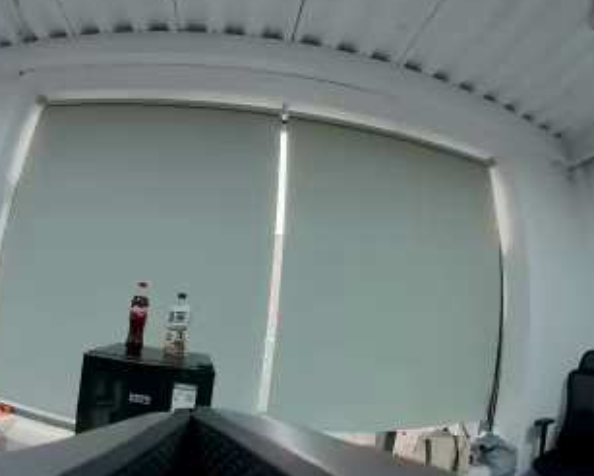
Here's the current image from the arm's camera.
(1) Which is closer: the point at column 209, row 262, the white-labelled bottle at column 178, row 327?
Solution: the white-labelled bottle at column 178, row 327
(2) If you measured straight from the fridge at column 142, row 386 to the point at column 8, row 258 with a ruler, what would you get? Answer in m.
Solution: It's about 1.50 m.
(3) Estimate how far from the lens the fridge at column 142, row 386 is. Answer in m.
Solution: Depth: 0.68 m.
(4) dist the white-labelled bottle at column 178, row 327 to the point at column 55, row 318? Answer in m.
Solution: Looks like 1.02 m.
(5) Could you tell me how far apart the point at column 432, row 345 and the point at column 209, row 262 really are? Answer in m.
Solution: Approximately 1.52 m.
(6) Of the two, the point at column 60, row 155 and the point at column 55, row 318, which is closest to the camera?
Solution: That's the point at column 55, row 318.
